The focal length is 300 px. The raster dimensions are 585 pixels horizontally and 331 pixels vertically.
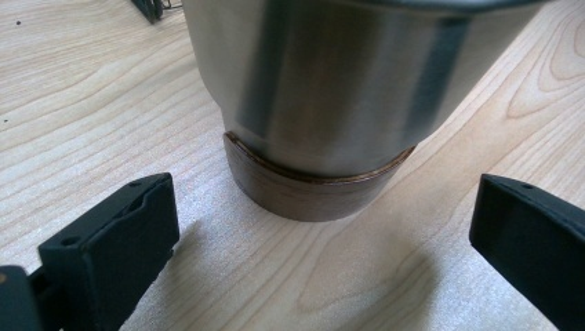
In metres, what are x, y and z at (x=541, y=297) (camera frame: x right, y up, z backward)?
(0.056, -0.030, -0.067)

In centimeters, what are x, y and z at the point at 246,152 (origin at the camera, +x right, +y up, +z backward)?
(-1.3, 0.4, -8.2)

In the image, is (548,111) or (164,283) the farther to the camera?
(548,111)

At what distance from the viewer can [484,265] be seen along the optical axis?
104 mm

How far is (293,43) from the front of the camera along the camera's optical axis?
0.043m

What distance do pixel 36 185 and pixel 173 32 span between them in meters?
0.090

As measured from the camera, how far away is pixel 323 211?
0.320 feet

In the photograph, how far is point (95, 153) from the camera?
0.365 feet

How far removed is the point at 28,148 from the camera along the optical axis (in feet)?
0.359

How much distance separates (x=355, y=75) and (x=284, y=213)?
2.58 inches

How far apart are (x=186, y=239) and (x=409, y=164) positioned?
0.089 m

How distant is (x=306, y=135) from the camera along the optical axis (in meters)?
0.062

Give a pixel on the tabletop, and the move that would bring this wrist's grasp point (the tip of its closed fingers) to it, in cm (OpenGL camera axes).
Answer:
(84, 90), offset (-9.7, 3.9, -1.1)

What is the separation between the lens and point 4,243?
0.307 ft

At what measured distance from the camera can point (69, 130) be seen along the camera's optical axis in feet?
0.377

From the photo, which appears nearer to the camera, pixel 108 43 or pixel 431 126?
pixel 431 126

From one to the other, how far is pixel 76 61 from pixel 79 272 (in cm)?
11.9

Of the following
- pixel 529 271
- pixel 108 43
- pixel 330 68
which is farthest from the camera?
pixel 108 43
